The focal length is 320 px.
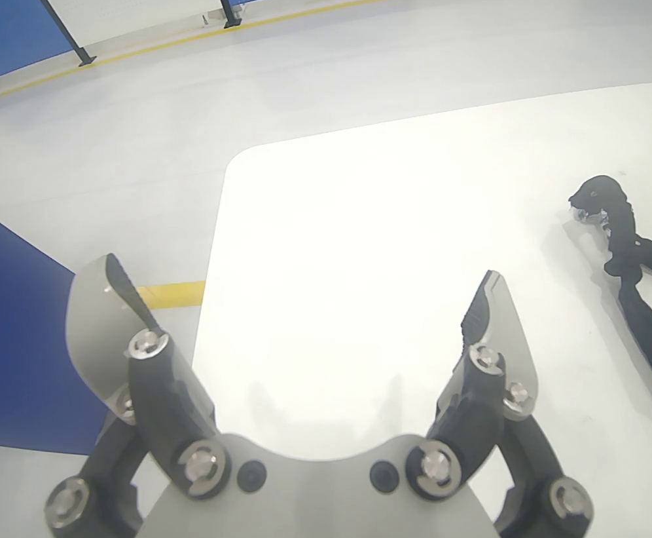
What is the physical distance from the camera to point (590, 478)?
218mm

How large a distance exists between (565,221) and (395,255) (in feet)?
0.639

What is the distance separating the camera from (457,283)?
0.327m

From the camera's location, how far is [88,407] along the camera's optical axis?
0.807 metres

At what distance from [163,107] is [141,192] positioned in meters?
0.804

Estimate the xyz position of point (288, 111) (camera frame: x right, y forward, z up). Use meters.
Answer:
(-0.211, 1.728, 0.883)

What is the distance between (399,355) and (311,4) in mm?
3228

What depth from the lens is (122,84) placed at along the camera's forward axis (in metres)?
2.317

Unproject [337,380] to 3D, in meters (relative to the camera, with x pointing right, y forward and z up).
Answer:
(0.011, 0.293, -0.103)

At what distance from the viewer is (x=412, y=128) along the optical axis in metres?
0.468

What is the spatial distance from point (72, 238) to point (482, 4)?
9.754 ft

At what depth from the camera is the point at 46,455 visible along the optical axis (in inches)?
40.15

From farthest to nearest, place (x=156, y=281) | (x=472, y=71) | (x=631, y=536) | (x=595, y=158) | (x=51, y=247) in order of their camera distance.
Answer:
(x=472, y=71), (x=51, y=247), (x=156, y=281), (x=595, y=158), (x=631, y=536)

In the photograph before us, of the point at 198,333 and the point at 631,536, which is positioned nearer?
the point at 631,536

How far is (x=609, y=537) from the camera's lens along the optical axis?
7.69 inches

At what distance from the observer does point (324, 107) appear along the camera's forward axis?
1.702 meters

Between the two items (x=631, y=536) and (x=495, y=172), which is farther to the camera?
(x=495, y=172)

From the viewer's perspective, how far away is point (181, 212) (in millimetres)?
1445

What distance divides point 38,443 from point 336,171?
911 millimetres

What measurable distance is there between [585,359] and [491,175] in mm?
238

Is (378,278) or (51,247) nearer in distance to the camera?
(378,278)

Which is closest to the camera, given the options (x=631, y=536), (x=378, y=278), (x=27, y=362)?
(x=631, y=536)

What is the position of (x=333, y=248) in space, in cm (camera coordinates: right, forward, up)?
(0.9, 37.7, 2.5)
